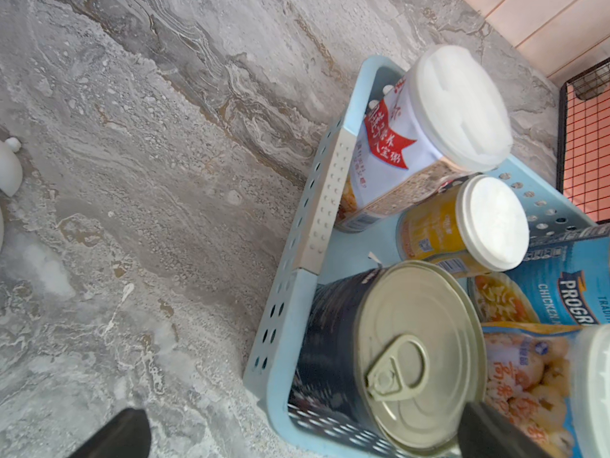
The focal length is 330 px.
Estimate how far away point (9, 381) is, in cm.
15.9
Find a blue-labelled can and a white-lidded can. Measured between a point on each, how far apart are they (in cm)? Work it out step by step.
Blue-labelled can: pixel (393, 354), depth ≈ 15.0 cm
White-lidded can: pixel (436, 135), depth ≈ 15.5 cm
Gap across the image ≈ 9.7 cm
Depth gap = 15.5 − 15.0 = 0.5 cm
Straight-line distance = √(gap across the image² + depth gap²) = √(9.7² + 0.5²) = 9.7 cm
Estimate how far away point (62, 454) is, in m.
0.162
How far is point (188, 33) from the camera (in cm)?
24.4
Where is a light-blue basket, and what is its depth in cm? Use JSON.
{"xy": [305, 266], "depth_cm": 16.5}
